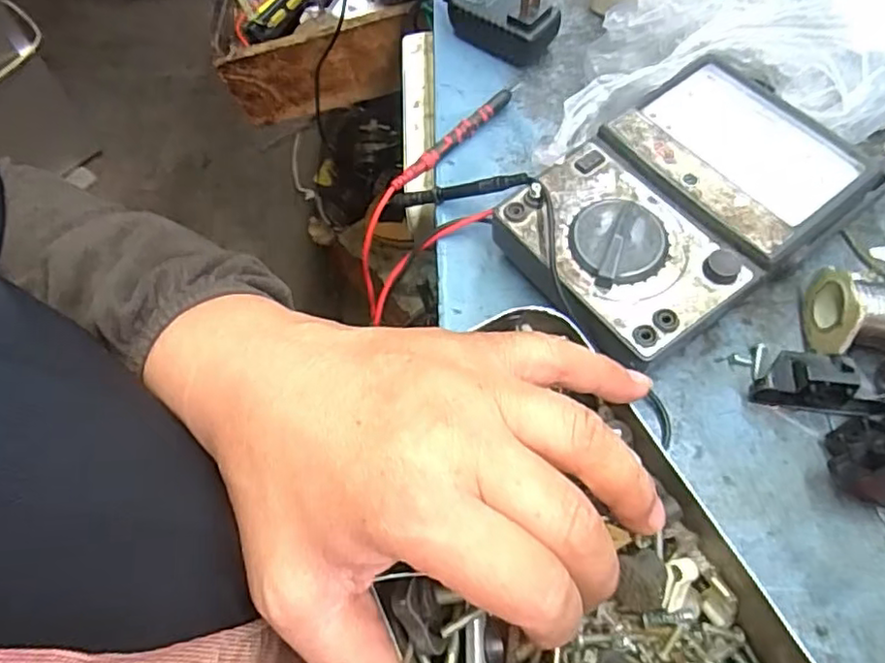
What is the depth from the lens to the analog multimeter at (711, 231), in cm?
34.4
